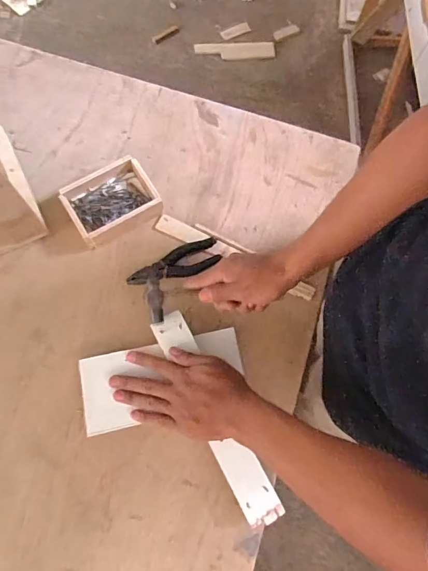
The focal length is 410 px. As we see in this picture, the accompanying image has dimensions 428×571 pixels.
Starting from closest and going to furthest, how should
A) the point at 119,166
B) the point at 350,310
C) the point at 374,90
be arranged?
the point at 350,310, the point at 119,166, the point at 374,90

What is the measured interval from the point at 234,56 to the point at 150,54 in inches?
14.43

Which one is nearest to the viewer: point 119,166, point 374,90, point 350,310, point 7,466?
point 350,310

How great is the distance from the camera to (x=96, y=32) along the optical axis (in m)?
1.797

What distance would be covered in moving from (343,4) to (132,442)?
77.15 inches

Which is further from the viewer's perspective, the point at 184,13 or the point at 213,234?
the point at 184,13

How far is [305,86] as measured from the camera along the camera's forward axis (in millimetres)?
1732

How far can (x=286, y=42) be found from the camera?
1717 mm

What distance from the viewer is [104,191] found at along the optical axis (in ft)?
2.136

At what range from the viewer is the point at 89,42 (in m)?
1.812

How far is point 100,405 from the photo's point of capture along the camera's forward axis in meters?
0.564

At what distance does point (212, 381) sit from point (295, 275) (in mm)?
167

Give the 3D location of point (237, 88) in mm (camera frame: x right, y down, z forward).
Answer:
(96, -823, 1725)

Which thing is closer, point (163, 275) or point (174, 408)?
point (174, 408)

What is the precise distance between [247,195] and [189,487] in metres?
0.447

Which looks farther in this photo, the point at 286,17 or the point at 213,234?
the point at 286,17

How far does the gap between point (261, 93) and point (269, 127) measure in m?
1.154

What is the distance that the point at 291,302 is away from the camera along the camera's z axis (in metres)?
0.627

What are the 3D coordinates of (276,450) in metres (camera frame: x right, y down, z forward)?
(0.064, 0.168, 0.421)

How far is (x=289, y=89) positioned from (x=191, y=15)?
0.530 metres

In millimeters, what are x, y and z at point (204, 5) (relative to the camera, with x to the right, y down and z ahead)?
(-39, -1214, 1791)

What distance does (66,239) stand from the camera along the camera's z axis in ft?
2.132

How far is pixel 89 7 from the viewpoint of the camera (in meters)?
1.794
